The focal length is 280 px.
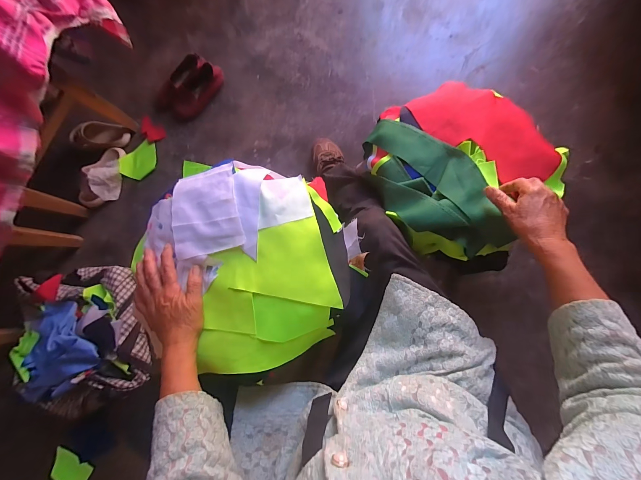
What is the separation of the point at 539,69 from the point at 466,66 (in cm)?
22.8

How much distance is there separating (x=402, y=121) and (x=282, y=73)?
1.987 feet

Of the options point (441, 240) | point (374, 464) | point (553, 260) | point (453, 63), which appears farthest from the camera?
point (453, 63)

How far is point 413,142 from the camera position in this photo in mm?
539

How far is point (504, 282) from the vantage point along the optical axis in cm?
80.8

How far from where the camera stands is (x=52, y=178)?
1.077 metres

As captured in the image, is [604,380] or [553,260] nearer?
[604,380]

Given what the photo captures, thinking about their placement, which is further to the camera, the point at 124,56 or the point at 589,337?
the point at 124,56

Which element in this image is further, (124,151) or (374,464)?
(124,151)

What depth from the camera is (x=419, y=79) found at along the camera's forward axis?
0.921 m

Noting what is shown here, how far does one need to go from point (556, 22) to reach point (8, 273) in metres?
1.837

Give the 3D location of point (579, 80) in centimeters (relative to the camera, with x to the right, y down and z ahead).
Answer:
(81.0, -49.9, 86.4)

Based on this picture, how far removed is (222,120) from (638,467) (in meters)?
1.090

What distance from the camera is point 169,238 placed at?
44.2cm

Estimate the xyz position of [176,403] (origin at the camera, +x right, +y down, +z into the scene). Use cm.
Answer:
(-18.0, 20.4, 34.5)

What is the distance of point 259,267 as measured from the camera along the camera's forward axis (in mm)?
418

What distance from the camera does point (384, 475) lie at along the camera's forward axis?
0.764 feet

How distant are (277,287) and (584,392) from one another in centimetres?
38.8

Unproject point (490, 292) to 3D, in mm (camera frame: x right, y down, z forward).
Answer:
(513, 157, 832)

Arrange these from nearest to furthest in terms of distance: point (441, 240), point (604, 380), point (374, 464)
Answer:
point (374, 464) → point (604, 380) → point (441, 240)

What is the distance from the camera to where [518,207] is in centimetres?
41.1

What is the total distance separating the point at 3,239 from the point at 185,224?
0.629m

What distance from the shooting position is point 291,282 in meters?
0.414
